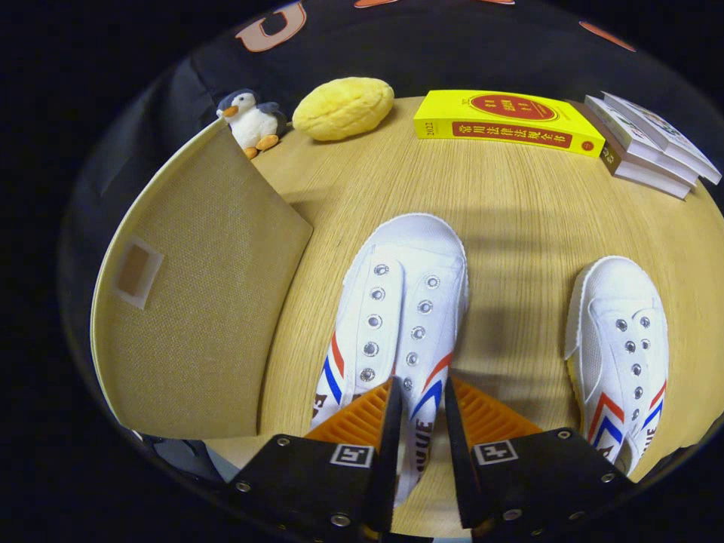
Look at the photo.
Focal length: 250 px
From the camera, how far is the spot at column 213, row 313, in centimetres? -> About 16.1 cm.
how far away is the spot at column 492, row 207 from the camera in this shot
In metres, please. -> About 0.205 m.
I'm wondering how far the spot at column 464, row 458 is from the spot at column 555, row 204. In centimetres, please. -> About 24.8 cm.
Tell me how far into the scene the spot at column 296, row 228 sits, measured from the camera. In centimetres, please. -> About 23.9 cm.
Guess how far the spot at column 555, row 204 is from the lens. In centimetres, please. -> About 17.8 cm.
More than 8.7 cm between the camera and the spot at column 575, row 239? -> Yes.
